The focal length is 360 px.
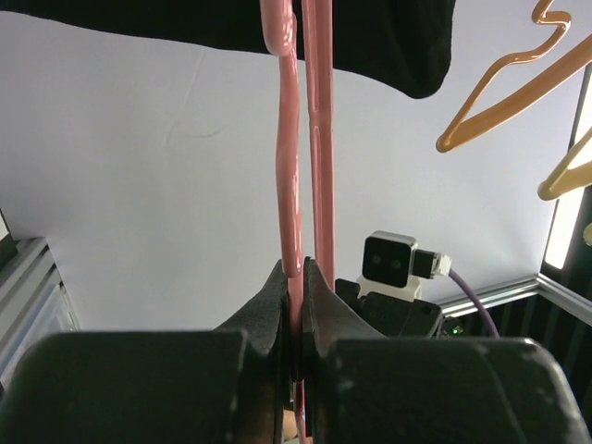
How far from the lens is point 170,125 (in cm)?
48.2

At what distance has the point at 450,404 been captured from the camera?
30 mm

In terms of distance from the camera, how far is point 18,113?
1.397 feet

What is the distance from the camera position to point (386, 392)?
0.031m

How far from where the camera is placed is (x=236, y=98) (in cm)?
49.2

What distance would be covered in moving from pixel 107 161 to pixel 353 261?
42.8cm

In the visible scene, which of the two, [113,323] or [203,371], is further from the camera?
[113,323]

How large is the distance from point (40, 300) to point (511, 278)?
890 mm

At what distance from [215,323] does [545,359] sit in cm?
64.3

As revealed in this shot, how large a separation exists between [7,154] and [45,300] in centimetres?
18.7

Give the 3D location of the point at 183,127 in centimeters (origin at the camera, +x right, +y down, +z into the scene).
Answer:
(-15.9, -13.0, 48.8)

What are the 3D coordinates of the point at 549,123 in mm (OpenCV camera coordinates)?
(473, -190, 682)

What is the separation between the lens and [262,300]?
10.0 cm

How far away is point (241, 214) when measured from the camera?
563 millimetres

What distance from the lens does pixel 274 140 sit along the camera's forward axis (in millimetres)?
532

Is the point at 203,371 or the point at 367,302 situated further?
the point at 367,302

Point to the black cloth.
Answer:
(388,38)
